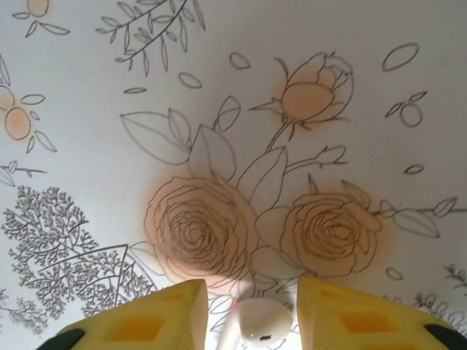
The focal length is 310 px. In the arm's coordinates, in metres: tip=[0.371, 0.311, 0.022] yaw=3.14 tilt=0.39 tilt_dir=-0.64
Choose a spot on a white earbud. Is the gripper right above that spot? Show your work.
White earbud: at (262, 321)
Spot straight below the gripper: (258, 282)
Gap right in the picture ≈ 0.003 m
Gap up in the picture ≈ -0.011 m
Picture right, in the arm's axes = (cos(yaw), sin(yaw)) = (cos(3.14), sin(3.14)) = (-1.000, 0.002)
Picture up, in the arm's axes = (-sin(yaw), cos(yaw)) = (-0.002, -1.000)
Move = gap right × picture right + gap up × picture up = 0.003 × (-1.000, 0.002) + (-0.011) × (-0.002, -1.000) = (-0.003, 0.011) m
New position = tip + move = (0.371, 0.311) + (-0.003, 0.011) = (0.368, 0.322) m
Distance to move = √((-0.003)² + 0.011²) = 0.011 m
Lined up (within 0.02 m)? 0.011 < 0.02, so yes
